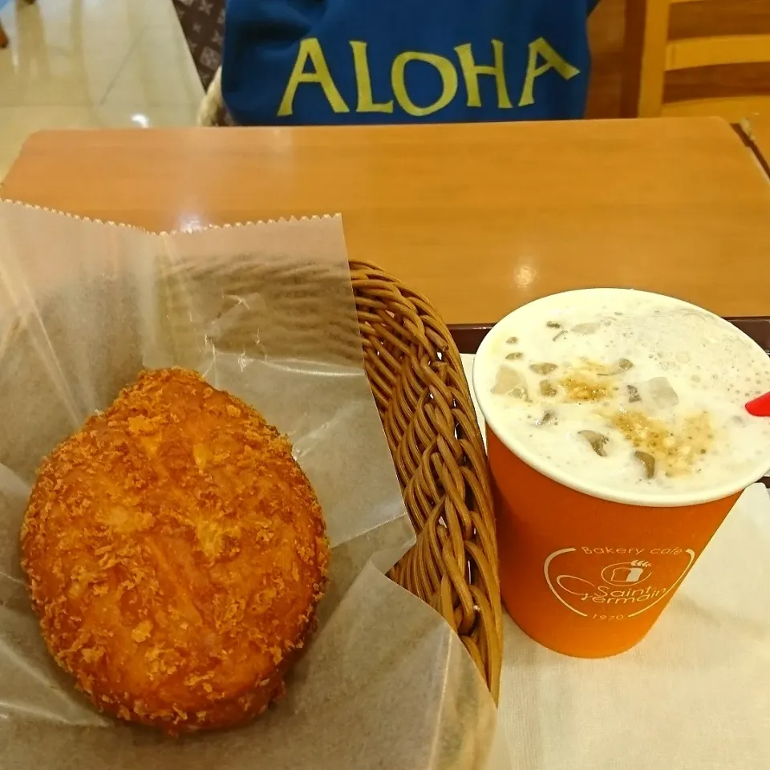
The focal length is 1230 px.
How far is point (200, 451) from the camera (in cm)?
40.5
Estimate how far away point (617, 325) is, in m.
0.40
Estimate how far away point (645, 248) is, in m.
0.56
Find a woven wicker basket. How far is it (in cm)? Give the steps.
Location: (434, 460)
Opposite edges: (376, 268), (495, 698)
Size in the image = sqrt((495 - 376)**2 + (698 - 268)**2) = 446 px
True size ~ 14.5 cm
Depth = focal length * true size / size in the image = 1230 * 14.5 / 446 = 40.0 cm
